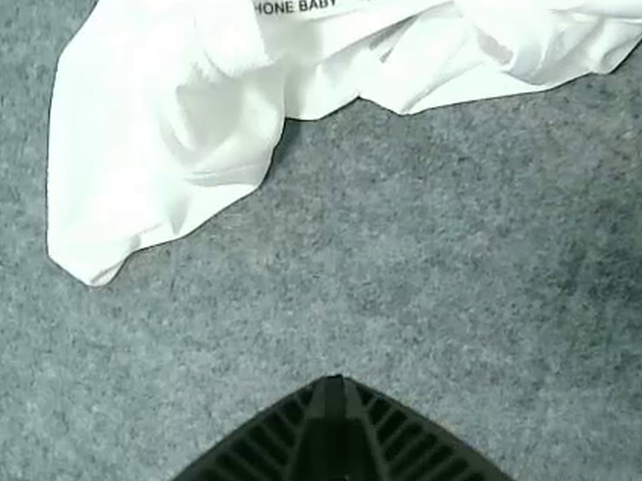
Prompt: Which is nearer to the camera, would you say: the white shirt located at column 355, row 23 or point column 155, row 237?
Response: The white shirt located at column 355, row 23 is nearer the lens.

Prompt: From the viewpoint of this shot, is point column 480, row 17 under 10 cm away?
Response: no

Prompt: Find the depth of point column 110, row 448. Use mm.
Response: Maybe 266 mm.

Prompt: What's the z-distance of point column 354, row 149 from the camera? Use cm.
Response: Estimated at 25.5 cm.

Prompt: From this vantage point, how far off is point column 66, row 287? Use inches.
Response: Looks like 11.0 in.

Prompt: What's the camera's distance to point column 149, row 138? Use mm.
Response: 235 mm from the camera.

